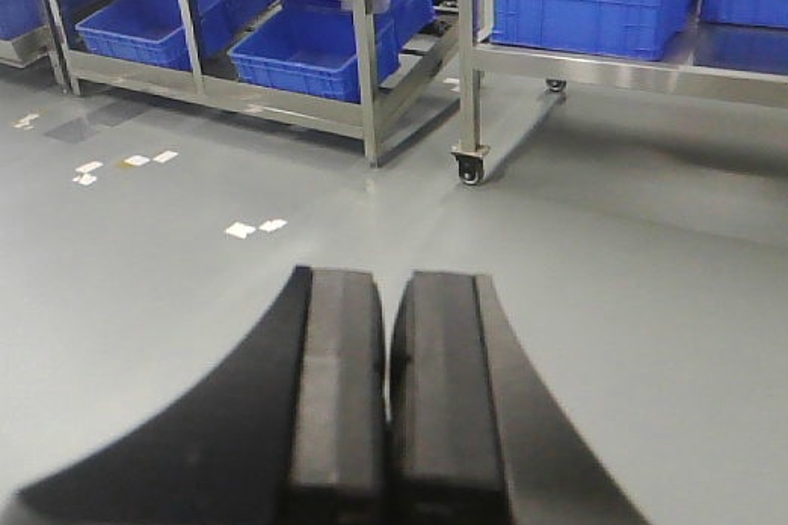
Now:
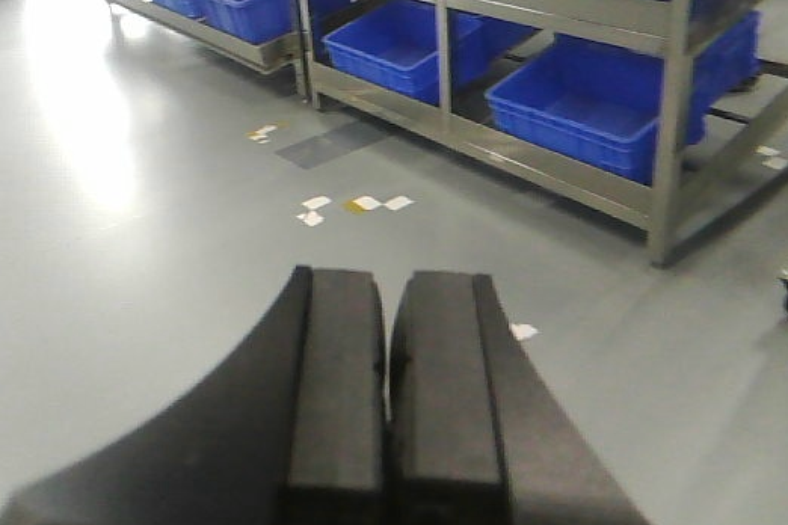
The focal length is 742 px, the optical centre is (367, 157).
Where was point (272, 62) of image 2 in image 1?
[27, 56]
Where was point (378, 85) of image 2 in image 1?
[134, 61]
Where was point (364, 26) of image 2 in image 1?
[113, 12]
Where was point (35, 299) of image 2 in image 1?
out of view
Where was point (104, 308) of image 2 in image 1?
out of view
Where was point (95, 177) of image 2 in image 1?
out of view
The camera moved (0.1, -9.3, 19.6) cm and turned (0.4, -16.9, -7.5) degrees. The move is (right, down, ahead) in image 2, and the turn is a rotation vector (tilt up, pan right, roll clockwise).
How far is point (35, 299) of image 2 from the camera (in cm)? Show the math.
Same point in image 1: out of view, so can't triangulate
Estimated depth ≈ 171.7 cm
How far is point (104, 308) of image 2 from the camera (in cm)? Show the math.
Same point in image 1: out of view, so can't triangulate
Estimated depth ≈ 166.5 cm
